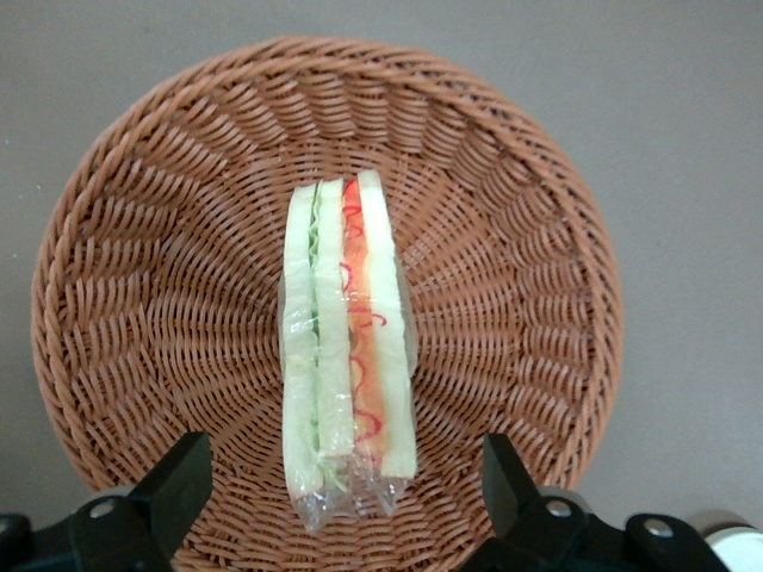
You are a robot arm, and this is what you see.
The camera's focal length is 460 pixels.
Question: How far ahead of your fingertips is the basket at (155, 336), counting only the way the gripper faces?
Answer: ~110 millimeters.

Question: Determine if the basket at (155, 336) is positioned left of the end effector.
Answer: Yep.

